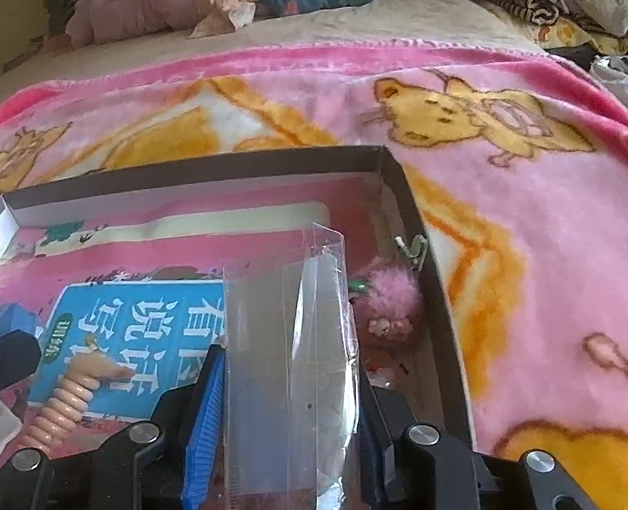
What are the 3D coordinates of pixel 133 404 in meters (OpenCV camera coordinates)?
(-0.080, 0.067, 0.157)

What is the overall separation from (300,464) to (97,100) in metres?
0.548

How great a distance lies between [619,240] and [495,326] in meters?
0.131

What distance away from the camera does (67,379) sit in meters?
0.149

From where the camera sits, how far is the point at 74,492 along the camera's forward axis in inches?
2.27

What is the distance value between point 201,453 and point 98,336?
14.0cm

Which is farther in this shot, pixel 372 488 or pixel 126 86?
pixel 126 86

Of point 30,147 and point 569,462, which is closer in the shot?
point 569,462

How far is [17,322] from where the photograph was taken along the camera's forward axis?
127 mm

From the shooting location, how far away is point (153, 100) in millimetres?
445

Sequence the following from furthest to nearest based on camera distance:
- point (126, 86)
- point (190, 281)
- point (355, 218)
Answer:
point (126, 86) > point (355, 218) > point (190, 281)

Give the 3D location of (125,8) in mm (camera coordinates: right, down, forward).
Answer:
(-586, -797, 992)

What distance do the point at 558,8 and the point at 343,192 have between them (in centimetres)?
141.7

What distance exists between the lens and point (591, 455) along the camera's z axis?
0.121 metres

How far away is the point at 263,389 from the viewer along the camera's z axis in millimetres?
103

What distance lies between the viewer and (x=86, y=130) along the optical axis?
413 millimetres

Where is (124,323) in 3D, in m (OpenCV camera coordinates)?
(-0.099, 0.036, 0.190)

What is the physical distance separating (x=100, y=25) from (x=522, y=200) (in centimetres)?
144.2

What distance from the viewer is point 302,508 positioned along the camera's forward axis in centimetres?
8.6

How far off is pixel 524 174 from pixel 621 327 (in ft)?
0.476

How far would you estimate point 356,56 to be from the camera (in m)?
0.515

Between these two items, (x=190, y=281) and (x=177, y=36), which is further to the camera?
(x=177, y=36)

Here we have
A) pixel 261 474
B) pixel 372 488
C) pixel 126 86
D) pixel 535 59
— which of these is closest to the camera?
pixel 372 488
